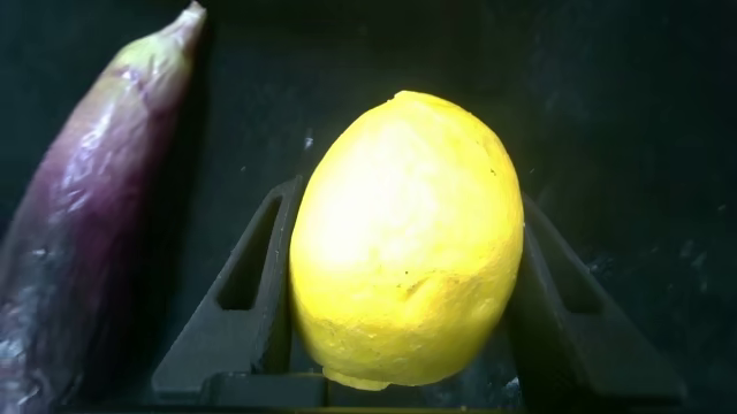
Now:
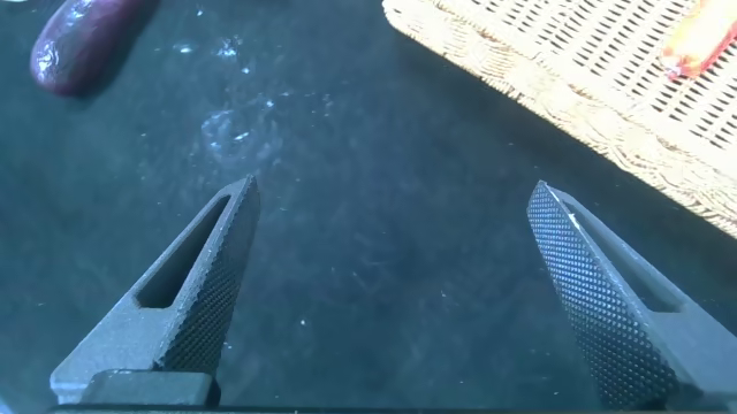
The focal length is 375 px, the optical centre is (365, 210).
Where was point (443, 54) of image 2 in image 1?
out of view
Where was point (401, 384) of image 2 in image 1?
out of view
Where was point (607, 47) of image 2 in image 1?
out of view
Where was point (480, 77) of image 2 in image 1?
out of view
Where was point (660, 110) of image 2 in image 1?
out of view
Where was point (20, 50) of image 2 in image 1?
out of view
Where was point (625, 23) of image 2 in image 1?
out of view
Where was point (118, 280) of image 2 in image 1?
out of view
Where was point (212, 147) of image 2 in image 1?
out of view
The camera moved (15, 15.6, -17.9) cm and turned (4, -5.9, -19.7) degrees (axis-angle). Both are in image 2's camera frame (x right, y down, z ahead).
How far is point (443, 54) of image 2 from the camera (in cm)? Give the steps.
Same point in image 1: out of view, so can't triangulate
Depth by eye ≈ 27.8 cm
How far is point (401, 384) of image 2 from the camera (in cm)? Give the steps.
Same point in image 1: out of view, so can't triangulate
Depth by eye ≈ 26.3 cm
